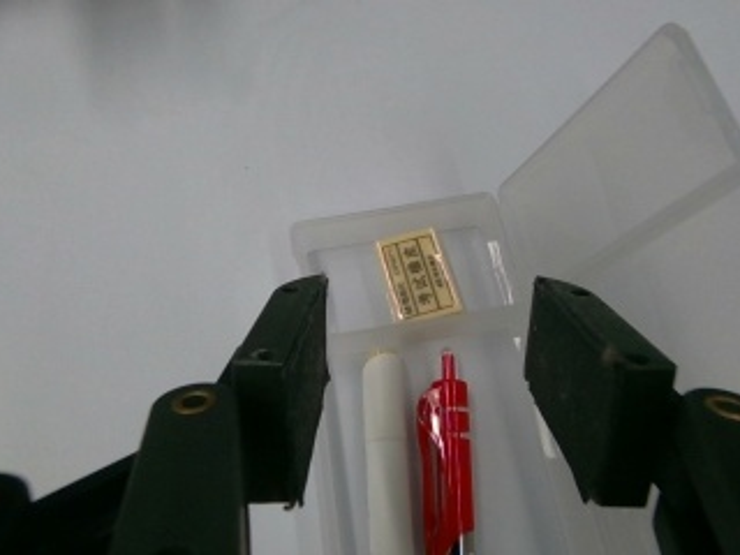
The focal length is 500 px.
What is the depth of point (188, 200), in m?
0.200
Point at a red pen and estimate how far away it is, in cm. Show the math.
Pixel: (447, 461)
Opposite edges: (420, 454), (471, 452)
Span in pixels = sqrt((471 - 420)**2 + (454 - 452)**2) = 51 px
Physical span ~ 1.5 cm
Depth = focal length * physical span / span in pixels = 500 * 1.5 / 51 = 14.7 cm
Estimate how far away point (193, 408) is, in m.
0.068
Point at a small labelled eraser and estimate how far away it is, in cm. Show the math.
Pixel: (417, 274)
Opposite edges: (408, 234), (429, 317)
Span in pixels = sqrt((429 - 408)**2 + (317 - 234)**2) = 86 px
Physical span ~ 3.0 cm
Depth = focal length * physical span / span in pixels = 500 * 3.0 / 86 = 17.4 cm
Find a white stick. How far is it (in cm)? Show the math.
Pixel: (387, 452)
Opposite edges: (367, 454), (408, 452)
Span in pixels = sqrt((408 - 367)**2 + (454 - 452)**2) = 41 px
Physical span ~ 1.3 cm
Depth = focal length * physical span / span in pixels = 500 * 1.3 / 41 = 15.9 cm
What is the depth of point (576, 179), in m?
0.175
